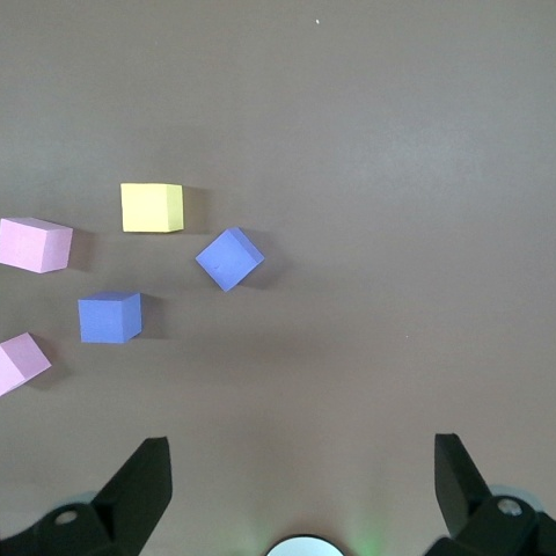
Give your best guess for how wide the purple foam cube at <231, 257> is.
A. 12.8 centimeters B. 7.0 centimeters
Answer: B
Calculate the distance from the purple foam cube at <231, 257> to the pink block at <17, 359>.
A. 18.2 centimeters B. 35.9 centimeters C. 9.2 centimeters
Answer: B
